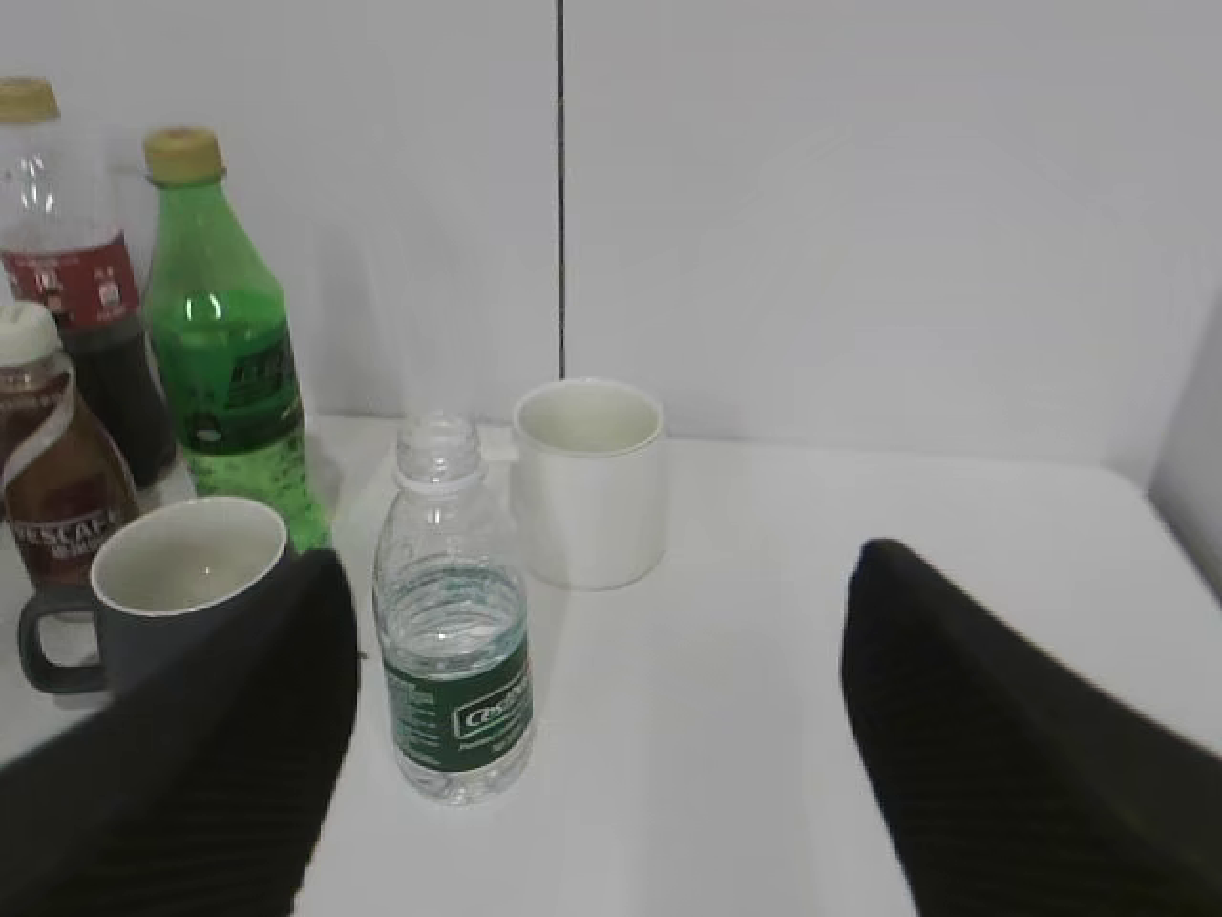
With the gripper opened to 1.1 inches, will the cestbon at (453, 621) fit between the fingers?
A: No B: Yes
A
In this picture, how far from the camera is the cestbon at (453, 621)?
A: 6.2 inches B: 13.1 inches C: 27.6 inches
B
